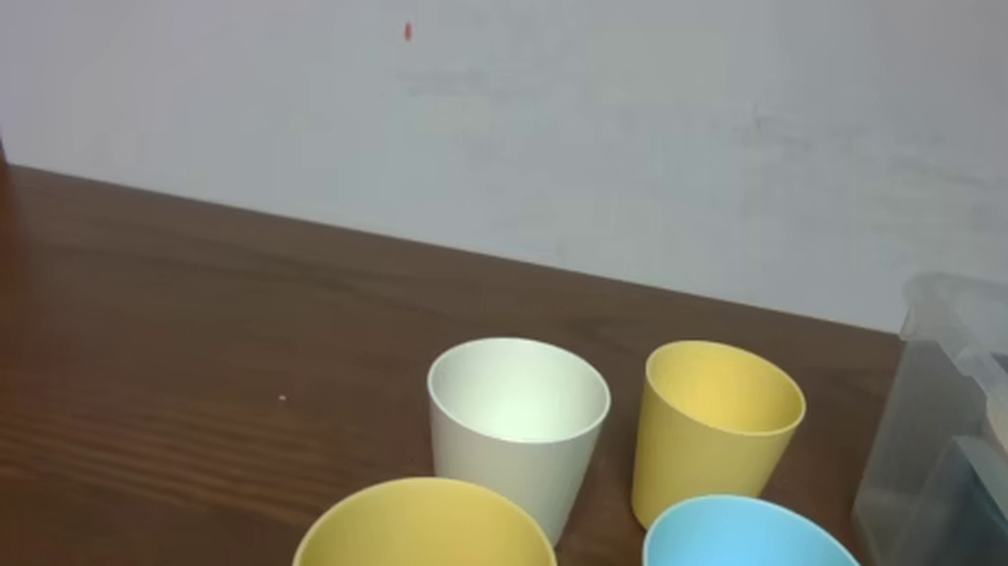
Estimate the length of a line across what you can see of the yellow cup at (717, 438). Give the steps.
True size: about 6.5 cm
Opposite edges: (640, 429), (784, 447)
Size in the image = sqrt((784 - 640)^2 + (447 - 429)^2) = 145 px
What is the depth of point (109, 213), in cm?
57.1
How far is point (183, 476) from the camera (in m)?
0.338
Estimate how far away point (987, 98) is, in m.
0.520
